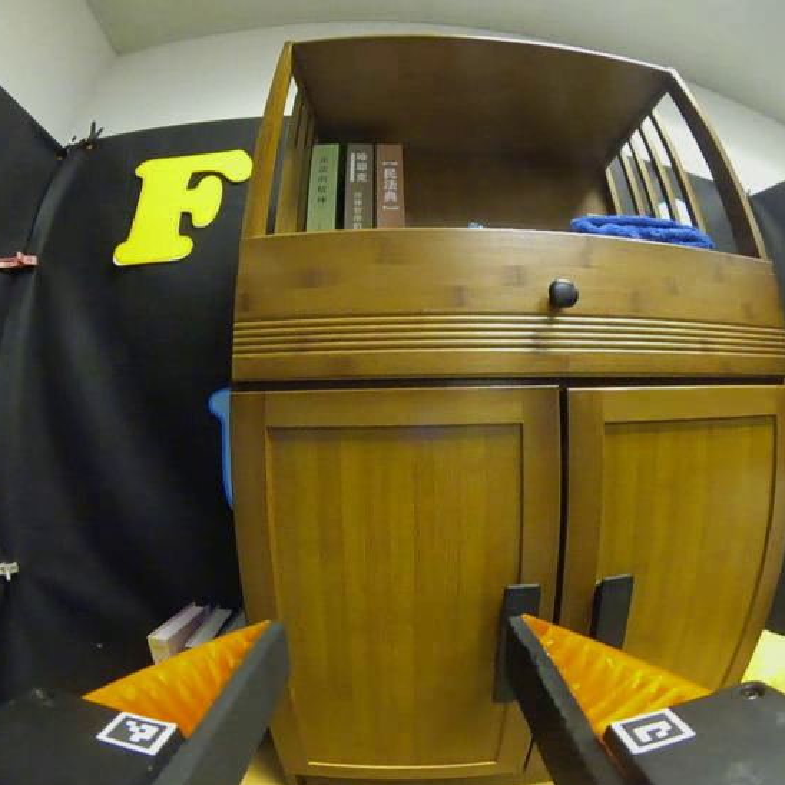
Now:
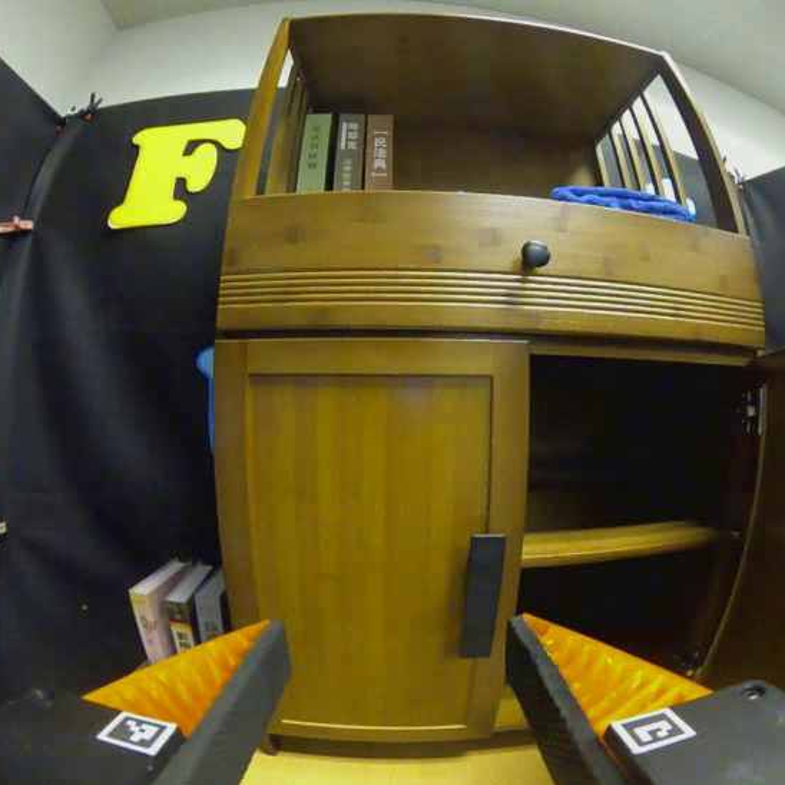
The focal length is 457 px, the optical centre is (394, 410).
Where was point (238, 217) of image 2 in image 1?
[250, 258]
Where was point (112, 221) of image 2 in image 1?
[117, 257]
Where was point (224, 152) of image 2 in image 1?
[229, 185]
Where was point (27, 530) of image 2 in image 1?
[40, 571]
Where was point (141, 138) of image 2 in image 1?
[143, 170]
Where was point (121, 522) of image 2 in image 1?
[135, 564]
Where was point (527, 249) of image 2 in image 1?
[554, 289]
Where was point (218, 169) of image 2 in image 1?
[224, 203]
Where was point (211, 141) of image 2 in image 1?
[215, 173]
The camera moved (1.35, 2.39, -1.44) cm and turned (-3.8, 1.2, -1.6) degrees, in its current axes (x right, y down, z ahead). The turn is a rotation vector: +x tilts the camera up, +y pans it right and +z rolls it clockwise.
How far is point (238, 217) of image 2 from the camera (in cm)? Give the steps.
In image 1: (250, 258)
Lens distortion: too large to triangulate
Depth by eye: about 38.0 cm
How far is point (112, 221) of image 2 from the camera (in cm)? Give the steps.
In image 1: (117, 257)
Lens distortion: too large to triangulate
Depth by eye: about 76.3 cm
